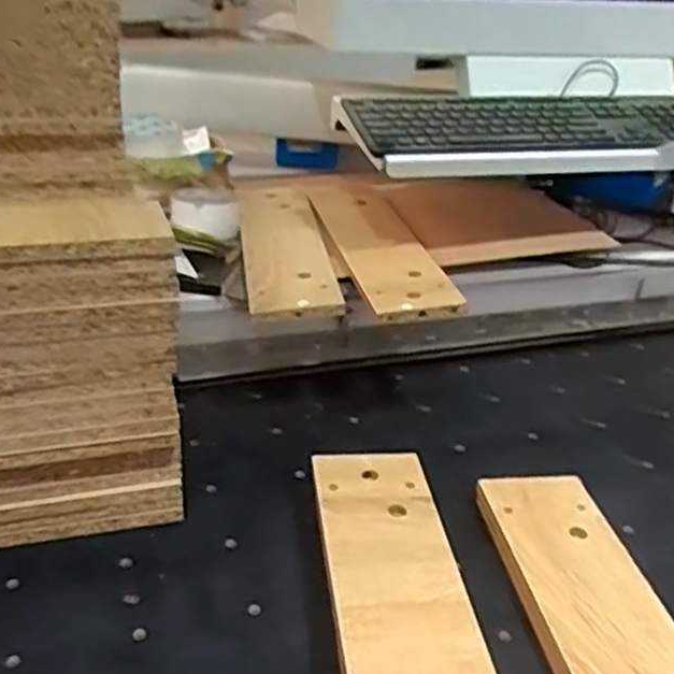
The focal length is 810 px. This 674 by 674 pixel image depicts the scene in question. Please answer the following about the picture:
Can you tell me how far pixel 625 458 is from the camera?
787 millimetres

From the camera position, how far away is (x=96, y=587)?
0.589 m

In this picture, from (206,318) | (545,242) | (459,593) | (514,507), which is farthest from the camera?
(545,242)

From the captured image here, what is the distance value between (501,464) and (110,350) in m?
0.385

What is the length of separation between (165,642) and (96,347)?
8.30 inches

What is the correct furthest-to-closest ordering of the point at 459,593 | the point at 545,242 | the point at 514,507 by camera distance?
the point at 545,242, the point at 514,507, the point at 459,593

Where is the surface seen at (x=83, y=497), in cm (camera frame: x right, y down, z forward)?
(-19.7, 12.5, 62.7)

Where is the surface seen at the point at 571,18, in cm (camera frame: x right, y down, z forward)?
(27.9, -37.9, 97.6)

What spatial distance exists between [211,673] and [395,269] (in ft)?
1.416

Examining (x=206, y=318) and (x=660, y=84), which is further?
(x=660, y=84)

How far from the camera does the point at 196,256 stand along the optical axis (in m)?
0.826

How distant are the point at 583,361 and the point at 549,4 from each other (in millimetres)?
420

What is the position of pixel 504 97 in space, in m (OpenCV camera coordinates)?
(0.189, -0.271, 0.924)

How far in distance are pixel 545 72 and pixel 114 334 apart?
64.6 cm

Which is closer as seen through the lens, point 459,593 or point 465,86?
point 459,593

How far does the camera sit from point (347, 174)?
1149 mm

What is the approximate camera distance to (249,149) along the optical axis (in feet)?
3.835

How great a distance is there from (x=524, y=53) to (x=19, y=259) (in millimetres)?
707

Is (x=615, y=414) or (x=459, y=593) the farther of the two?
(x=615, y=414)

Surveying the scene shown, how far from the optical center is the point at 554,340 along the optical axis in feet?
3.142

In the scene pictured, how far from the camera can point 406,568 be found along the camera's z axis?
56.2 centimetres

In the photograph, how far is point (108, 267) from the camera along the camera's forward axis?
55.7 centimetres

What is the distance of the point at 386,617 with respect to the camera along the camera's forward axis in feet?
1.715
